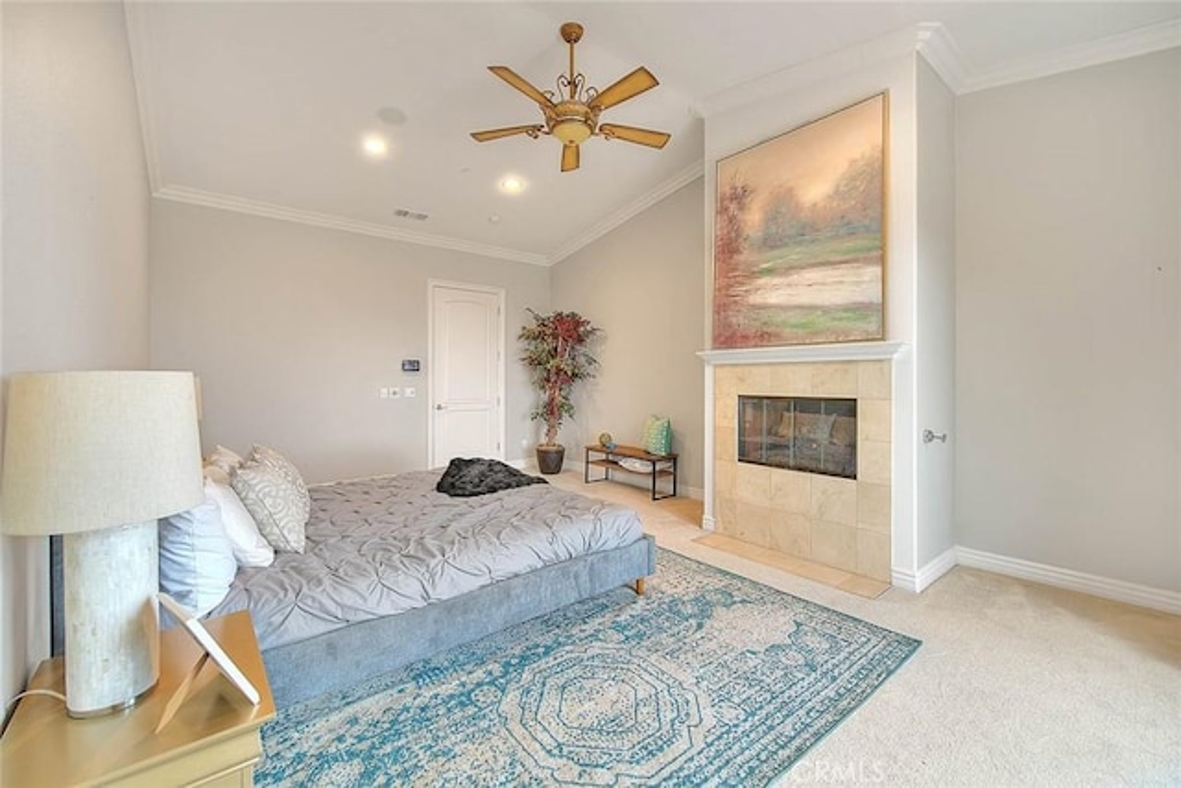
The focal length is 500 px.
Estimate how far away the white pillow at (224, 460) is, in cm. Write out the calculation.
Endpoints: (209, 452), (238, 467)
Actual span ≈ 16.7 cm
Span in the image = √((238 − 209)² + (467 − 452)²) = 33 px
Distance from the camera = focal length × actual span ÷ span in the image = 500 × 16.7 ÷ 33 = 253.0 cm
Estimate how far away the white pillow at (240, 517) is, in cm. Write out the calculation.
Endpoints: (209, 477), (252, 568)
Actual span ≈ 40.0 cm
Span in the image = √((252 − 209)² + (568 − 477)²) = 101 px
Distance from the camera = focal length × actual span ÷ span in the image = 500 × 40.0 ÷ 101 = 198.0 cm
